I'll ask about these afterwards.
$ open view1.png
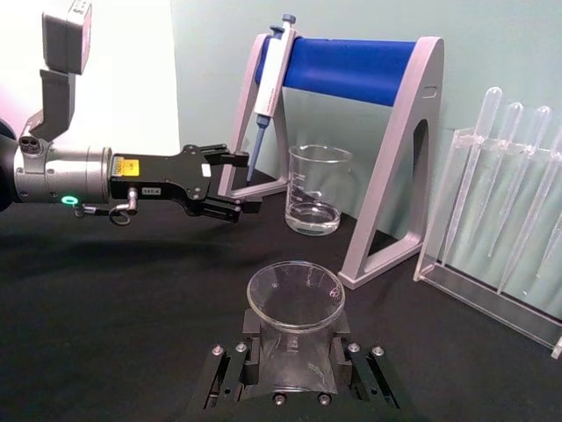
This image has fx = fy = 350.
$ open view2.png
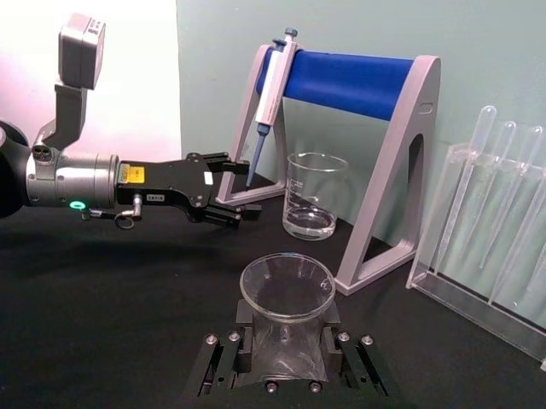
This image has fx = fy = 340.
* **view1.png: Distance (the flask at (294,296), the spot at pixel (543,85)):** 0.361 m
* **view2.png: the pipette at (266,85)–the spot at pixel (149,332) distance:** 0.358 m
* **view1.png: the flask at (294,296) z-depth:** 0.165 m
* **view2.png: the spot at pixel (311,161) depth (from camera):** 0.548 m
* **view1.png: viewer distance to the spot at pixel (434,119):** 0.386 m
